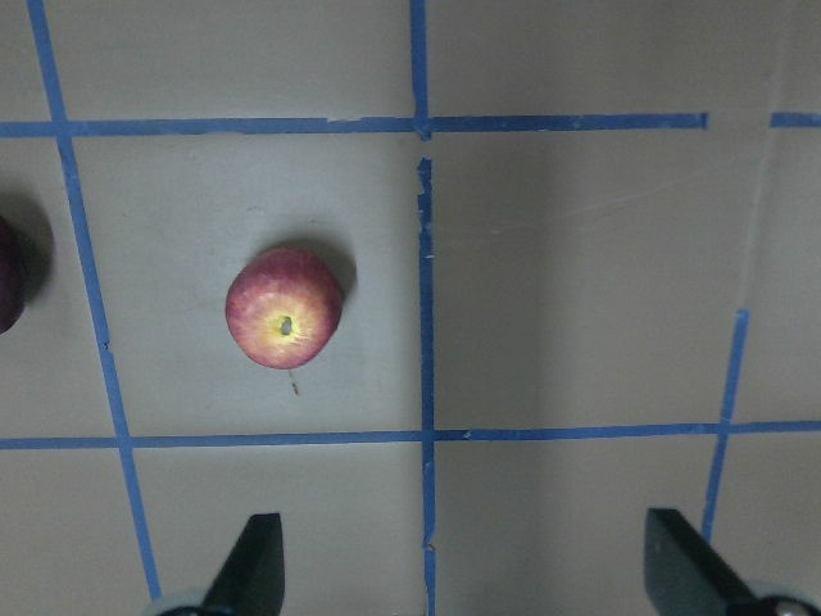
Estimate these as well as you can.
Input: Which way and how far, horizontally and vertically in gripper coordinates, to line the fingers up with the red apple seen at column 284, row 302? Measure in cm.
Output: left: 9.4 cm, up: 3.9 cm
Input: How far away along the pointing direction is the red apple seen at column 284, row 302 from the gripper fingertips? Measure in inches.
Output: 8.4 in
